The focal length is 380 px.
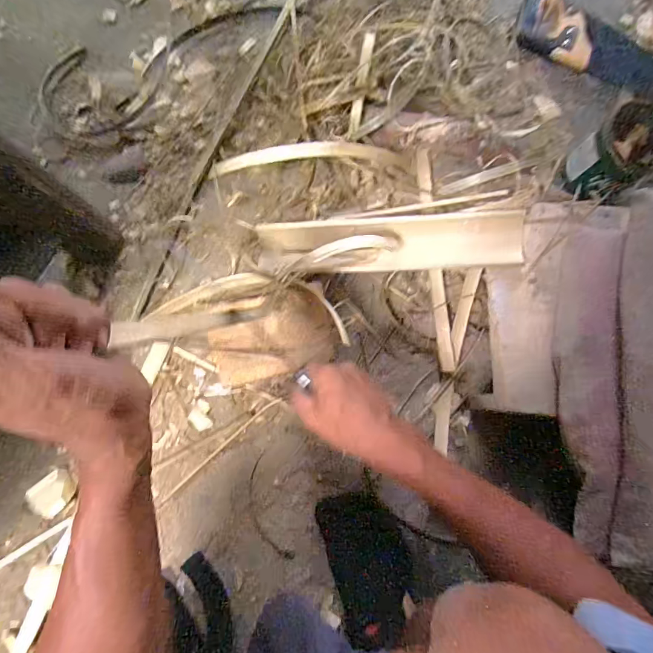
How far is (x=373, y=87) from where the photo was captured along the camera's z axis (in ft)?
1.787

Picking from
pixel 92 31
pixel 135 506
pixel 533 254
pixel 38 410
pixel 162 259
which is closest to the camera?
pixel 38 410

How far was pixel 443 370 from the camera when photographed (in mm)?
536

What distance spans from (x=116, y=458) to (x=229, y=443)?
12.05 inches

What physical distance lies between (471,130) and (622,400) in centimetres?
40.9

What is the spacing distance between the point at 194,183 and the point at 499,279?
45.7cm

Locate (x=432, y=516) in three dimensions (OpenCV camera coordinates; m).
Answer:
(0.137, 0.245, 0.494)

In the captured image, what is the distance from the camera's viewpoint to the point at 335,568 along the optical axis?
0.496m

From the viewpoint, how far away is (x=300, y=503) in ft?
1.709

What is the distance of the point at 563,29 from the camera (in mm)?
614

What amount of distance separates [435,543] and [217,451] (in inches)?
12.13

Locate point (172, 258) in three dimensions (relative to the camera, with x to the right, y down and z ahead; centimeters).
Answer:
(-22.6, -10.0, 55.9)

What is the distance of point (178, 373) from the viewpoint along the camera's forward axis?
53.7 centimetres

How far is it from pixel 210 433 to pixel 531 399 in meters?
0.419

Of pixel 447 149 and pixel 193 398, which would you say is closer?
pixel 193 398

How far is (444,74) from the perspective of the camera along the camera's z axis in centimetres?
57.7

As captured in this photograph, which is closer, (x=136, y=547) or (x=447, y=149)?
(x=136, y=547)

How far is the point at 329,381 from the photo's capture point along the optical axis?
388 millimetres

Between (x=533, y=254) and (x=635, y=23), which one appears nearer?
(x=533, y=254)

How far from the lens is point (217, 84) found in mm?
605

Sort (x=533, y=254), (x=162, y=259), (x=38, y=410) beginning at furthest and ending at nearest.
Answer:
(x=162, y=259) → (x=533, y=254) → (x=38, y=410)

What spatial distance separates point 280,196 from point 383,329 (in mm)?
261

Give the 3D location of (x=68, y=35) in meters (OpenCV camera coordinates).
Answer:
(-0.409, -0.462, 0.606)
